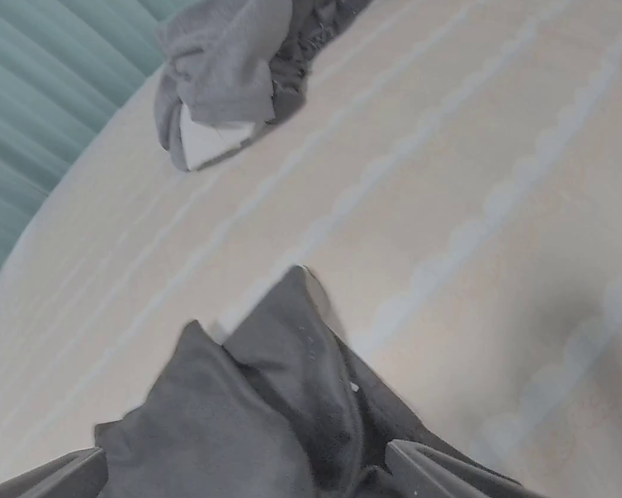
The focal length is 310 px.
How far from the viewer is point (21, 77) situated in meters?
0.902

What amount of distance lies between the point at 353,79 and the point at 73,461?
344 mm

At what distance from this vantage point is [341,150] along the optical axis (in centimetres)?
24.4

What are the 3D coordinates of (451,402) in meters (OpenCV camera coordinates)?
(0.066, 0.066, 0.125)

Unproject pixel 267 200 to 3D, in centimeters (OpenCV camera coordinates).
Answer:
(-3.4, -4.0, 25.2)

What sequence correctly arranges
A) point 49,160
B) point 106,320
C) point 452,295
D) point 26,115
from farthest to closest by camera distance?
point 49,160
point 26,115
point 106,320
point 452,295

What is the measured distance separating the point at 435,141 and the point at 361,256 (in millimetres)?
97

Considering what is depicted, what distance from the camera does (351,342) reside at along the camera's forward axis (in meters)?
0.161

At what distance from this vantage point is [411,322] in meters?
0.154

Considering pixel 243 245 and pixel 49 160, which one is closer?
pixel 243 245

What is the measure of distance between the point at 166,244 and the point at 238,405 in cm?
20.3

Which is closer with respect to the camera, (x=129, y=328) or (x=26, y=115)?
(x=129, y=328)

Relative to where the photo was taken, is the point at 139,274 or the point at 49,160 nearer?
the point at 139,274

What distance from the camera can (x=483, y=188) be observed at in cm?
17.4

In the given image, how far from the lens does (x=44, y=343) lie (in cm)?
35.6

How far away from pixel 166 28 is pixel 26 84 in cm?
133.5

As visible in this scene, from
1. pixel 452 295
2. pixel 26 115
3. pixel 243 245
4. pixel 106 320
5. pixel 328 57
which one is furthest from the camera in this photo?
pixel 26 115

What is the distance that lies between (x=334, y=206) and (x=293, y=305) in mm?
79

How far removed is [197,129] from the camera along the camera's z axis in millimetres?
310

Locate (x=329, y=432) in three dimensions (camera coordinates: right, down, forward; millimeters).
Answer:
(12, 87, 133)

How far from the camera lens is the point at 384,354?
5.93 inches

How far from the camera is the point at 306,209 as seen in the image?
22.7cm

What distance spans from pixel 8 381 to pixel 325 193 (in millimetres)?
682
